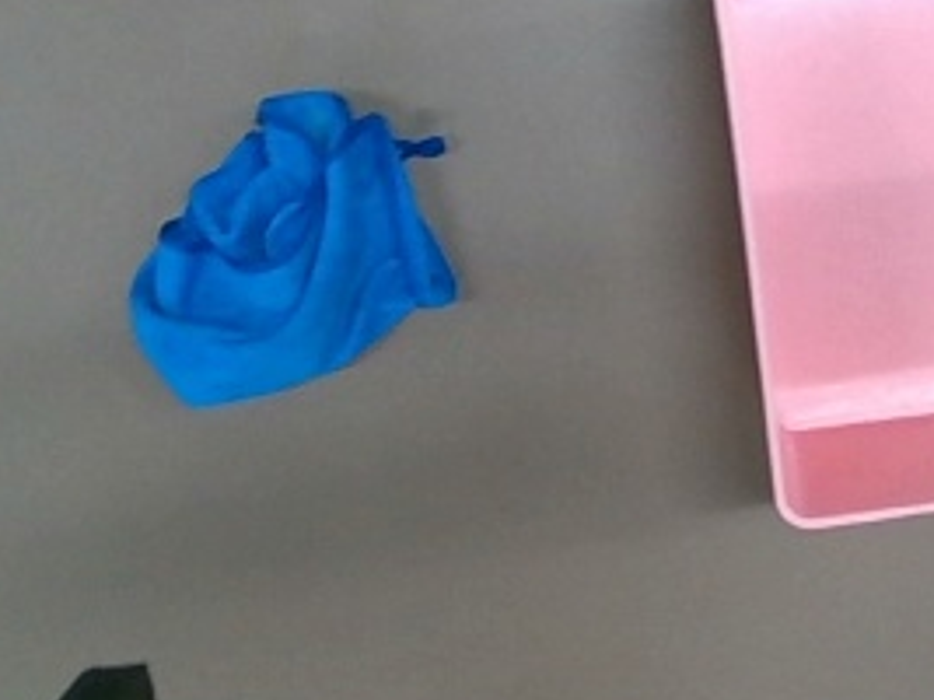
the bright blue cloth wad at pixel (x=302, y=253) - width: 0.11 metres.
longest extent of the bright blue cloth wad at pixel (x=302, y=253): 0.17 metres.
